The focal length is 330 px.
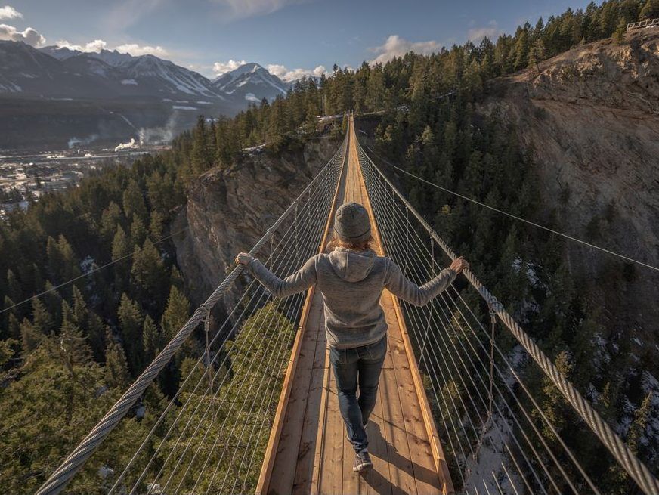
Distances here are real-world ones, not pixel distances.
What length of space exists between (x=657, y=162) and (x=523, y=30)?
19.4m

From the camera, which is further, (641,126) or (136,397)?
(641,126)

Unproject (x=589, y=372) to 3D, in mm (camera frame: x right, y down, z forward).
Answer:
(15777, 7578, 20047)

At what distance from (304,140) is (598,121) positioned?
24664 millimetres

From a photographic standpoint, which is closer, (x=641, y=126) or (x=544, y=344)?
(x=544, y=344)

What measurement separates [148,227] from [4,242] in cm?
1464

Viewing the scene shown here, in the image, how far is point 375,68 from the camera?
138ft

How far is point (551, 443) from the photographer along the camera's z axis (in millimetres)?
17578

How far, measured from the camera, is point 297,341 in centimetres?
332

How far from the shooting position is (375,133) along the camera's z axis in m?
29.3

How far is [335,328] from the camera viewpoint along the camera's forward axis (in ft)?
6.64

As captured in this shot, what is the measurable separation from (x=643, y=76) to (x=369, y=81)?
23.0 meters

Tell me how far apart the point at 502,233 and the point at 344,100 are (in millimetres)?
21822

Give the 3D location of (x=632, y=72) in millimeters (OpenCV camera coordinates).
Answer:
(22553, -13008, 24578)

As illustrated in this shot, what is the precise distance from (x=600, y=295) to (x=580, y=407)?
3384 centimetres

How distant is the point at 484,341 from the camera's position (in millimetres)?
21250

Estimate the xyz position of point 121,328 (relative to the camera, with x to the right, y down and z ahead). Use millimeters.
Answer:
(-20731, 8052, 32844)

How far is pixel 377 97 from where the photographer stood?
33000 millimetres

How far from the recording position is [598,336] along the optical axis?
973 inches

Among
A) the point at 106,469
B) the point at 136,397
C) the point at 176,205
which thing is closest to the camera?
the point at 136,397

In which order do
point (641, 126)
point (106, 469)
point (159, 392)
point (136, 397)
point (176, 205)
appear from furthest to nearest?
point (176, 205), point (641, 126), point (159, 392), point (106, 469), point (136, 397)

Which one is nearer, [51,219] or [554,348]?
[554,348]

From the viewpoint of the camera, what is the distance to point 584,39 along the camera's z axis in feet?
101
